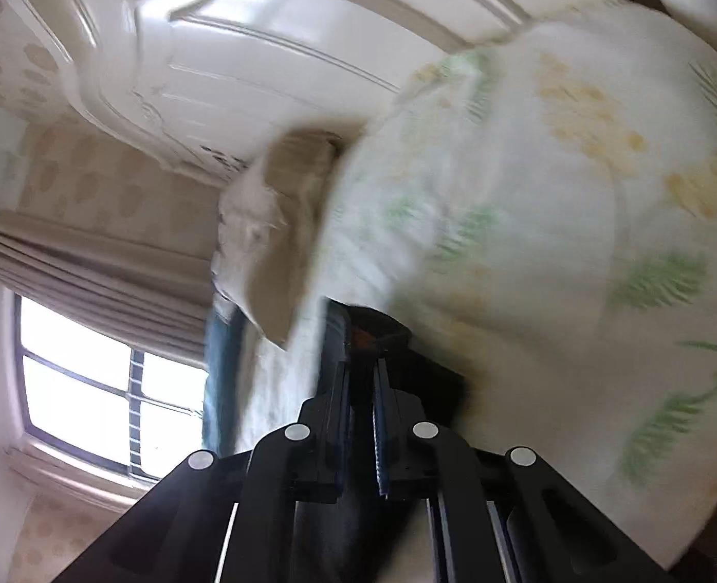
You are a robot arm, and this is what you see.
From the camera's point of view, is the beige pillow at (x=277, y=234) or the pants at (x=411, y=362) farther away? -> beige pillow
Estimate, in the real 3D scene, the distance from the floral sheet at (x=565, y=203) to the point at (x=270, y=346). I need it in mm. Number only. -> 635
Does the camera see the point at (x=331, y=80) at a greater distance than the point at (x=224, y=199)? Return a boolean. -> False
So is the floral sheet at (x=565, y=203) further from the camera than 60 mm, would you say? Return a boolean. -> True
